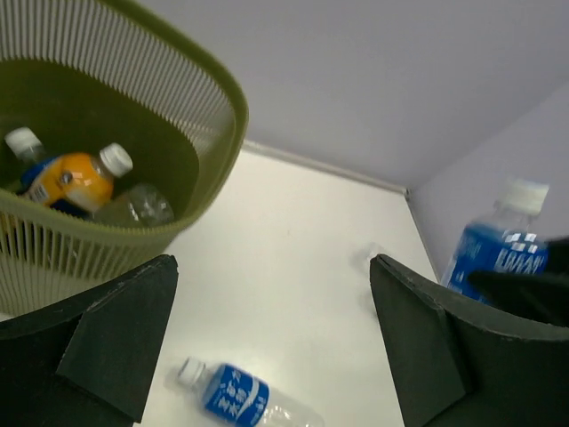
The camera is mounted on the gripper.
Is the camera closer to the spot at column 149, row 173 than to the spot at column 324, row 109?
yes
what depth is the spot at column 124, row 236 at
Measure in inches. Number only.
8.6
How long would a straight line from the spot at column 508, row 82 to the spot at column 149, row 173 be in inches? Number only.
30.5
